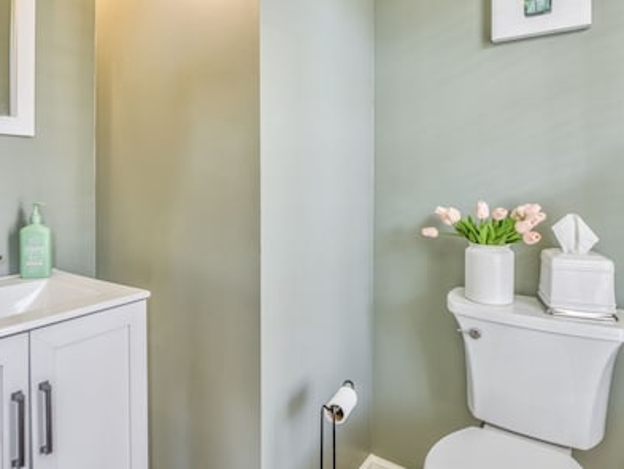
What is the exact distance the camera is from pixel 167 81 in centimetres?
126

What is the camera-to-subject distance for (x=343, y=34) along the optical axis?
4.90 ft

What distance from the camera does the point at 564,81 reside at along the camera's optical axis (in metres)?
1.45

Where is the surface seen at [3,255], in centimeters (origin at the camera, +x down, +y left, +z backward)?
(7, 100, -122)

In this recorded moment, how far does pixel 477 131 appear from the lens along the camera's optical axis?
1572mm

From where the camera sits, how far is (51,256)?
1.30 metres

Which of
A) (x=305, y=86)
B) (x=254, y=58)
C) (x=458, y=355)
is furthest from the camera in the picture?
(x=458, y=355)

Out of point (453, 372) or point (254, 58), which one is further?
point (453, 372)

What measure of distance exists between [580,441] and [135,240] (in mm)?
1462

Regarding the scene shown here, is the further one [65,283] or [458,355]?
[458,355]

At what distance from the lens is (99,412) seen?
39.4 inches

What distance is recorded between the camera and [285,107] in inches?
47.4

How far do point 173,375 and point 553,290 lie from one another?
1.18m

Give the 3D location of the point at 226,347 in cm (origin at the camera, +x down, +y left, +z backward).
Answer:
(33, 26, -122)

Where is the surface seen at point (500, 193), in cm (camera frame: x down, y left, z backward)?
(-15, -63, -156)

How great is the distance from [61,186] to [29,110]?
281 millimetres

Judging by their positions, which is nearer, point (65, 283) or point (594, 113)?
point (65, 283)

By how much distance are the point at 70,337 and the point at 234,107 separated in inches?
28.7

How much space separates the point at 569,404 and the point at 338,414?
64 centimetres

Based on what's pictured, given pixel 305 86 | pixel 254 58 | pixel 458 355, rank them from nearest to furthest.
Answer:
pixel 254 58
pixel 305 86
pixel 458 355

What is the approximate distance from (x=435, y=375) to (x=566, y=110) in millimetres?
1026

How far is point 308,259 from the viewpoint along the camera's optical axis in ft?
4.46

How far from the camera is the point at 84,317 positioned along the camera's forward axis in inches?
37.5
